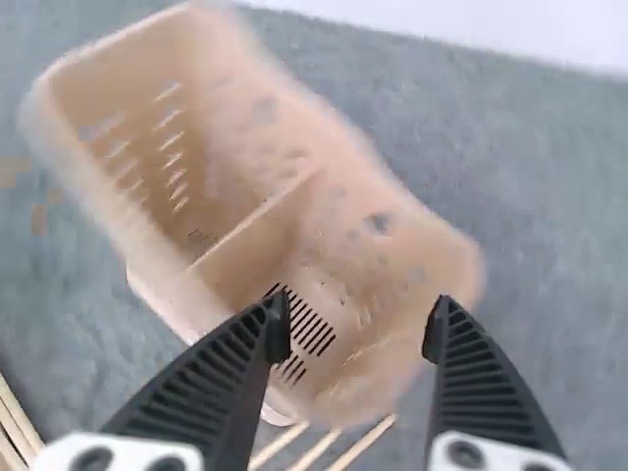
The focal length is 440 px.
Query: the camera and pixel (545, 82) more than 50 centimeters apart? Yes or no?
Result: No
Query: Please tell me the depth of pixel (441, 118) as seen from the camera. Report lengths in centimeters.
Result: 34.3 centimeters
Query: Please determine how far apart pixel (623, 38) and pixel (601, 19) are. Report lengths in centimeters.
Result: 2.7 centimeters
